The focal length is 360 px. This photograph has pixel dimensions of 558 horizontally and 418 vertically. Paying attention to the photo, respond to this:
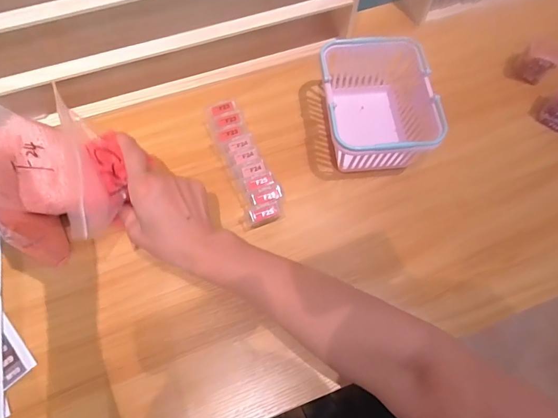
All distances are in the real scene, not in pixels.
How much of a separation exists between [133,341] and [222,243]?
0.537ft

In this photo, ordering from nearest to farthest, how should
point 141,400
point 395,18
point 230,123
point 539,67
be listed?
point 141,400 < point 230,123 < point 539,67 < point 395,18

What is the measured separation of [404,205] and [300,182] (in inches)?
5.35

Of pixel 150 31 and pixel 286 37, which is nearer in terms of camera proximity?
pixel 150 31

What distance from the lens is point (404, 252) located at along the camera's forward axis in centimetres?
43.3

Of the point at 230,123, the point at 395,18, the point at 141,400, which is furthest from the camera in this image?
the point at 395,18

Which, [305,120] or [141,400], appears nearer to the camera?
[141,400]

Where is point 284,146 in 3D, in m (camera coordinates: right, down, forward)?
(0.008, -0.085, 0.491)

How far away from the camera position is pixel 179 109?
51.2 cm

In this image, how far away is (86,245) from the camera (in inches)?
17.04

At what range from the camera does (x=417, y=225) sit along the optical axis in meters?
0.441

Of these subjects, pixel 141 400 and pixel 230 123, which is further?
pixel 230 123

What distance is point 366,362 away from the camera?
29.2 centimetres

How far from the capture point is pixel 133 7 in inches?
19.83

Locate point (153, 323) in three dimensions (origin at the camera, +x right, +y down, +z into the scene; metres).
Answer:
(-0.142, 0.130, 0.405)

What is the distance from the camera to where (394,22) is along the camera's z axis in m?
0.613

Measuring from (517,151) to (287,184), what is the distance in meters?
0.368

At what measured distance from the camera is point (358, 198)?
45.6cm

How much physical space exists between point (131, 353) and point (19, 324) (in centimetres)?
12.9

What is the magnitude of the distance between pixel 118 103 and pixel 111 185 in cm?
18.5

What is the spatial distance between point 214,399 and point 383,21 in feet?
2.054

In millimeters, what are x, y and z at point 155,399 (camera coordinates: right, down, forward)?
(-130, 201, 376)

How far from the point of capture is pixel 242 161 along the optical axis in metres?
0.433
